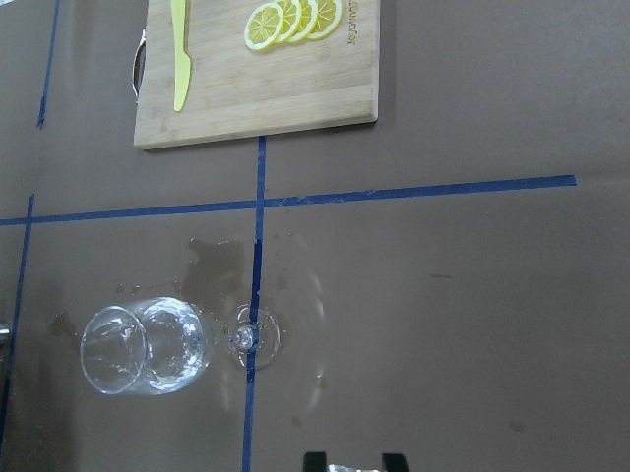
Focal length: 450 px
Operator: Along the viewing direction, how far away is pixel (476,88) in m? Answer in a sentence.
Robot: I'd say 0.455 meters.
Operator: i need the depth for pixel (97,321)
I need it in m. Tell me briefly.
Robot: About 0.338 meters.
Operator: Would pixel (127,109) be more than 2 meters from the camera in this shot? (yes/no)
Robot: no
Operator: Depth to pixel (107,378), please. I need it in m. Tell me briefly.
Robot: 0.328 meters, roughly.
